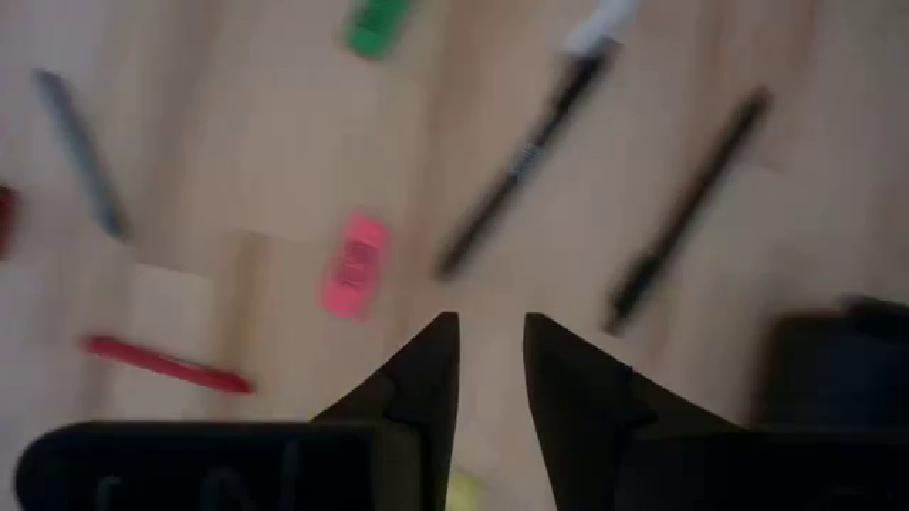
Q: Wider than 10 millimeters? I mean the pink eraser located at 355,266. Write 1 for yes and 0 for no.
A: 1
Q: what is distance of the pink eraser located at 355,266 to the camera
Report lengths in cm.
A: 22.7 centimeters.
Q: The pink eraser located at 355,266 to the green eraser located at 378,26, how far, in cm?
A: 11.7 centimeters.
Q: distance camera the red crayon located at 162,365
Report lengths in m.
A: 0.226 meters.
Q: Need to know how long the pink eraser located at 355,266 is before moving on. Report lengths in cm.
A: 5.1 centimeters.
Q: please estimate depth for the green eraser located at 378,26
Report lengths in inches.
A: 8.7 inches.
